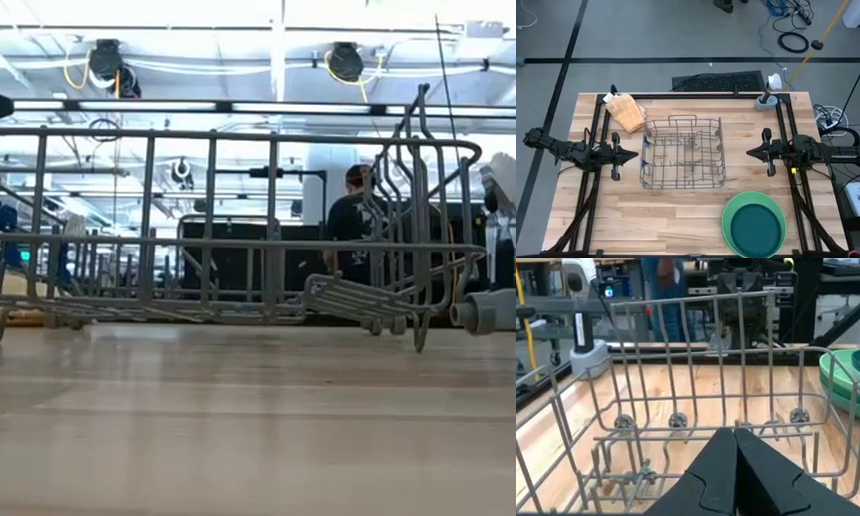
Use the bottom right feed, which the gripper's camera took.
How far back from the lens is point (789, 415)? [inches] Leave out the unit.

20.7

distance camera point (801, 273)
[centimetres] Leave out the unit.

120.5

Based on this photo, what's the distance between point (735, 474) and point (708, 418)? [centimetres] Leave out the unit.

45.9

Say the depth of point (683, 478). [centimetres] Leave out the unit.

7.3

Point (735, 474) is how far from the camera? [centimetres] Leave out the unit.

7.5

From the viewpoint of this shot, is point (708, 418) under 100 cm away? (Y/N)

Y

